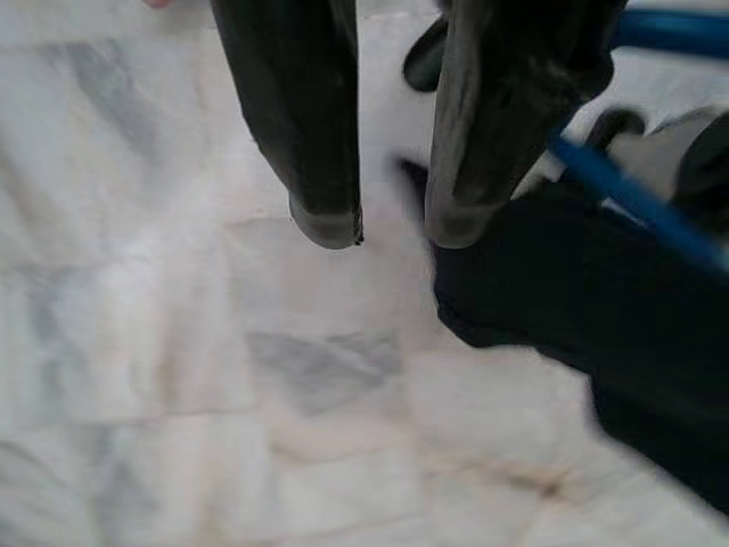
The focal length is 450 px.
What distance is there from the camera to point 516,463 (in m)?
0.793

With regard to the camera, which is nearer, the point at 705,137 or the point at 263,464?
the point at 705,137

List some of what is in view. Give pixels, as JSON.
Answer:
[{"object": "blue hanger", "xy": [639, 198]}]

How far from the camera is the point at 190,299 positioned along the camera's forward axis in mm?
709

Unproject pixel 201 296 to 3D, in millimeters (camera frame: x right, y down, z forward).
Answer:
(-255, 24, 707)

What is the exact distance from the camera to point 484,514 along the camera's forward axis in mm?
817

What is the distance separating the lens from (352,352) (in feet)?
2.361

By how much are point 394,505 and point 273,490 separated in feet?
0.714

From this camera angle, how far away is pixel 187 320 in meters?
0.720

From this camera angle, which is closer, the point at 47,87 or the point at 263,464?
the point at 47,87

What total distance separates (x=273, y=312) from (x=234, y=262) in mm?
97

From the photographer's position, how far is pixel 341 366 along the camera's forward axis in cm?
72.8

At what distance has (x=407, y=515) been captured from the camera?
32.15 inches

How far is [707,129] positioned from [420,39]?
1.216ft

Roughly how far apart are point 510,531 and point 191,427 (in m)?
0.602

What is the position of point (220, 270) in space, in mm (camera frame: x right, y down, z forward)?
(-220, -16, 694)

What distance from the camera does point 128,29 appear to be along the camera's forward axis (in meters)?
0.612

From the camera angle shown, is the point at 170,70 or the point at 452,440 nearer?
the point at 170,70
